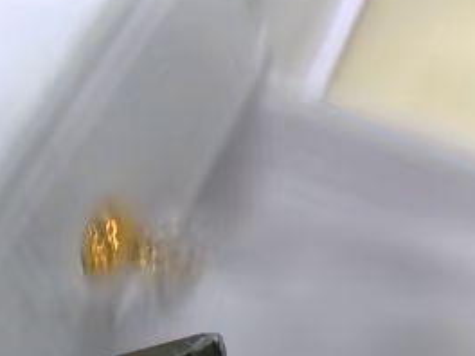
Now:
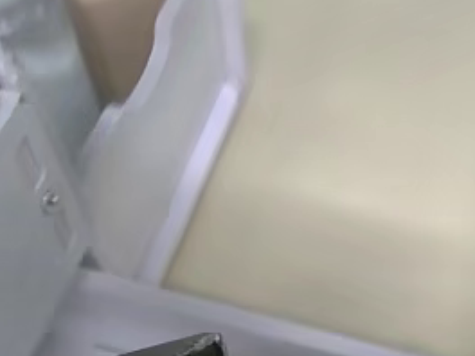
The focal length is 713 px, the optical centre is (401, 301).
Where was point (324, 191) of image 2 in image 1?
[464, 56]
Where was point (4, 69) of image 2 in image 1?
out of view
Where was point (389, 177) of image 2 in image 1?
out of view
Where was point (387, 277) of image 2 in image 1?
out of view
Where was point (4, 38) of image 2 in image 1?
out of view
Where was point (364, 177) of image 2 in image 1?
out of view
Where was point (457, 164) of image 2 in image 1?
out of view
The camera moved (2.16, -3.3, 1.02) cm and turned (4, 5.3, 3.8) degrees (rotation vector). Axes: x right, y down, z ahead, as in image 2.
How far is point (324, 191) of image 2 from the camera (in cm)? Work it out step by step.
Same point in image 1: (464, 56)
Lens distortion: small
Without the rotation = (464, 56) rotated by (-4, -5.3, -3.8) degrees = (383, 110)
Disparity in y = 110 - 191 = -81 px
Pixels from centre = 110 - 301 = -191 px
Depth = (focal length × move down - pixels from centre × move ahead) / disparity = (713 × (-3.3) - (-191) × 1.02) / (-81) = (-2352.9 - (-194.82)) / (-81) = -2158.08 / (-81) = 26.6 cm
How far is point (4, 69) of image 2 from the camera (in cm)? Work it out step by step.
Same point in image 1: out of view, so can't triangulate
Depth ≈ 12.4 cm
